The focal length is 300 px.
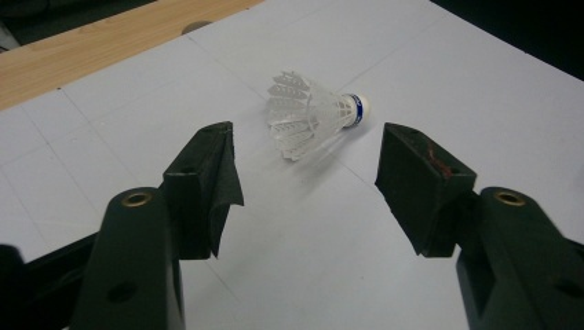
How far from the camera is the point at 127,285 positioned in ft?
0.176

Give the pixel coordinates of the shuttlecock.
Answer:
(313, 114)
